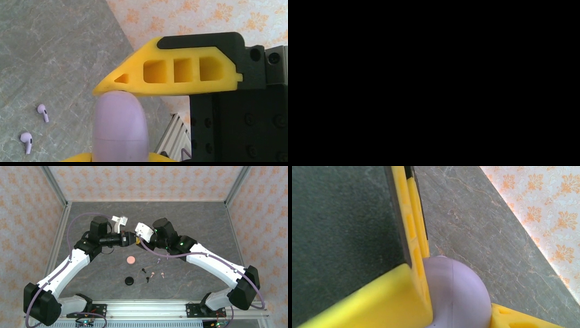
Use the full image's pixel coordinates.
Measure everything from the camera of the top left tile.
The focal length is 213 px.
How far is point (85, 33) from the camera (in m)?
0.556
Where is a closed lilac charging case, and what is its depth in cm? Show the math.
Location: (120, 138)
Edges: (91, 152), (148, 152)
Size in pixels = 148 - 91 = 57 px
Real size ≈ 2.0 cm
Depth = focal length × real size / size in pixels = 213 × 2.0 / 57 = 7.5 cm
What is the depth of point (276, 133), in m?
0.093
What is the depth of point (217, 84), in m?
0.092
